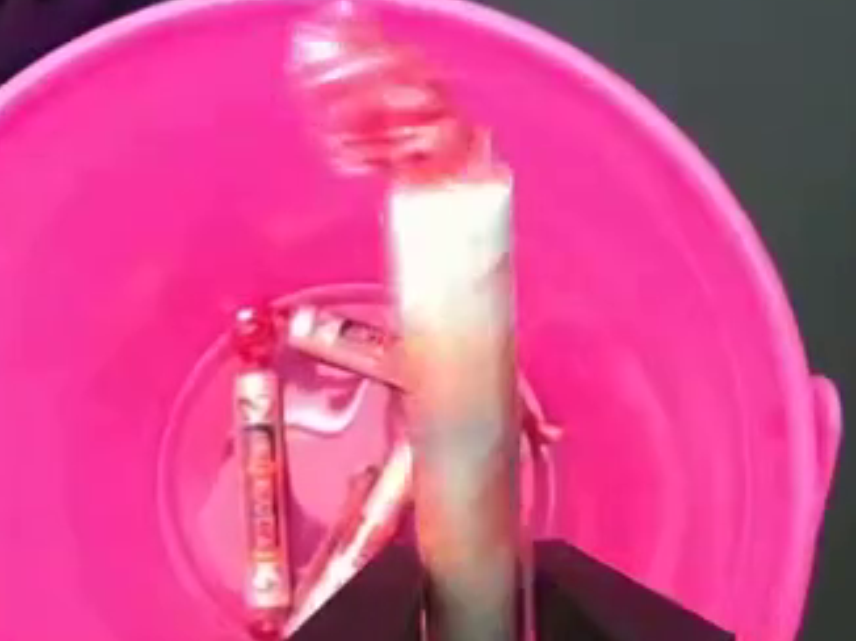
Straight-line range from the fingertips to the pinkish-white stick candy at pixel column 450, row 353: 3.4 cm.
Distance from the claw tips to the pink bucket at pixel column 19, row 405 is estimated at 9.6 cm.
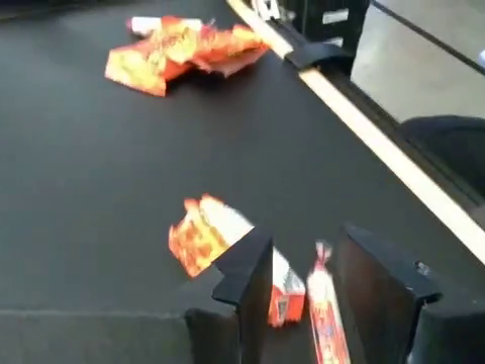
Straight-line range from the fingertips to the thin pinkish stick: 4.5 cm.
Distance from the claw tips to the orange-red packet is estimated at 6.4 cm.
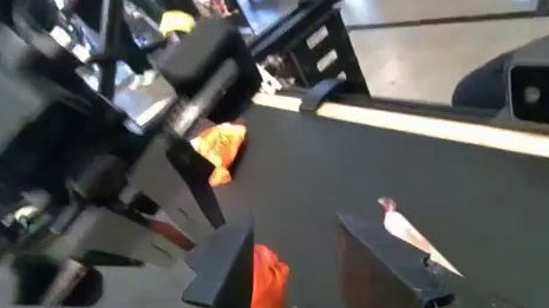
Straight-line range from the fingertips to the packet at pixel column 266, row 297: 4.3 cm.
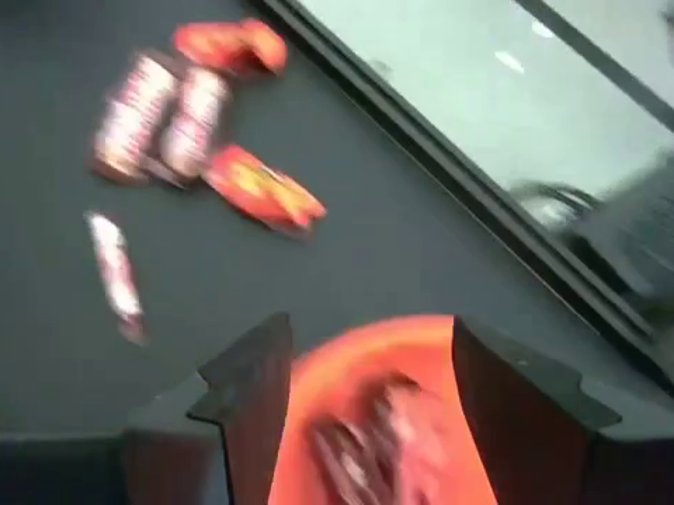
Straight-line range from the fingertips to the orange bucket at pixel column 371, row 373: 16.3 cm.
